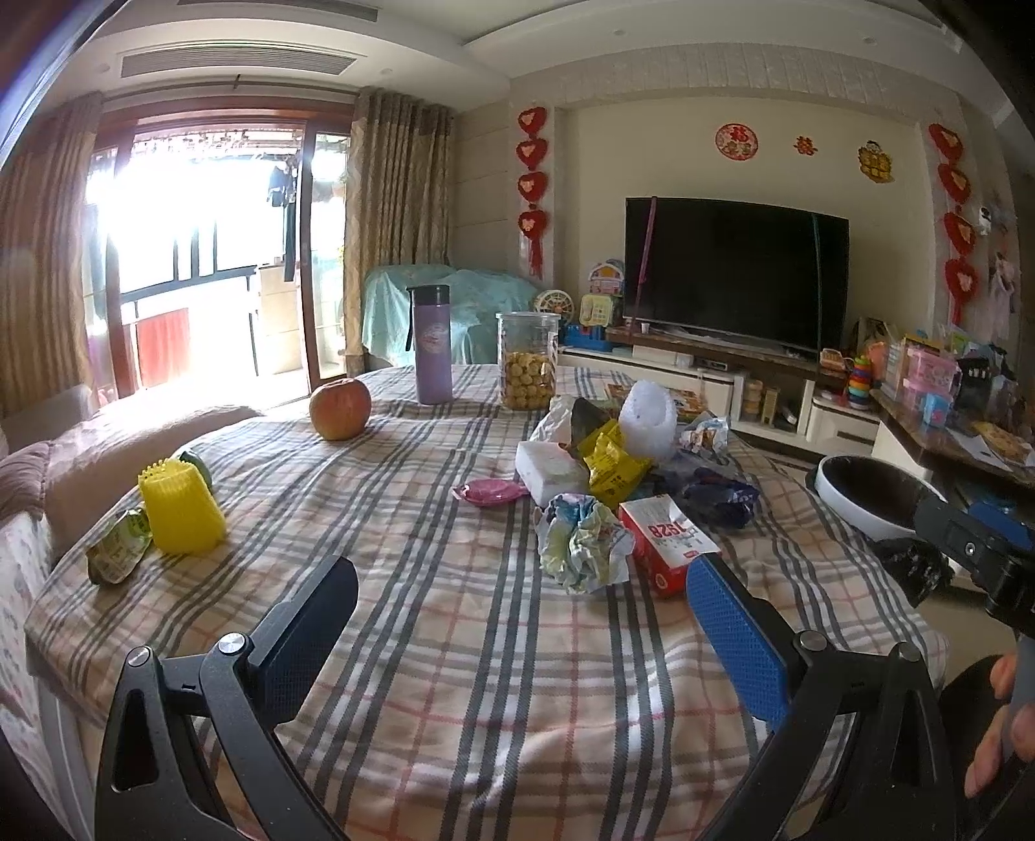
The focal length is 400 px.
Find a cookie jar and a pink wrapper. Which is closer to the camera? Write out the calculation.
Cookie jar: at (528, 360), depth ≈ 58.8 cm
Pink wrapper: at (489, 492), depth ≈ 36.3 cm
Depths: 36.3 < 58.8
Closer: pink wrapper
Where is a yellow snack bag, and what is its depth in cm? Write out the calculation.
Position in the image: (612, 463)
Edge pixels: (586, 437), (632, 491)
Apparent size = sqrt((632 - 586)^2 + (491 - 437)^2) = 71 px
Physical size ≈ 6.9 cm
Depth = focal length * physical size / apparent size = 400 * 6.9 / 71 = 38.9 cm
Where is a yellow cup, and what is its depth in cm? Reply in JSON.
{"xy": [182, 508], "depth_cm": 25.2}
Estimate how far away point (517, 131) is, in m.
2.00
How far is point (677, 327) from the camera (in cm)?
190.0
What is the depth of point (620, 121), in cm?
174.6
